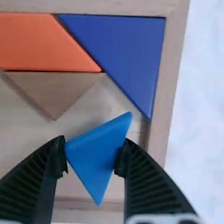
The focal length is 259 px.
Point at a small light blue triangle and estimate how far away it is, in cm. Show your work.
Pixel: (97, 159)
Edges: (67, 141), (115, 159)
Apparent size = √((115 - 67)² + (159 - 141)²) = 51 px
True size ≈ 2.5 cm
Depth = focal length · true size / apparent size = 259 · 2.5 / 51 = 12.7 cm
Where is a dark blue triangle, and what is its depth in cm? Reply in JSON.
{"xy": [128, 50], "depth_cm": 12.1}
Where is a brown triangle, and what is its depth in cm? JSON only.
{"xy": [53, 90], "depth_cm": 13.1}
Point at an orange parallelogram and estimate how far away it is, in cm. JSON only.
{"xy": [22, 40], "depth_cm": 12.2}
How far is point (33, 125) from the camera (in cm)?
14.2
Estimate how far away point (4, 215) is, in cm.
8.1
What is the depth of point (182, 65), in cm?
13.1
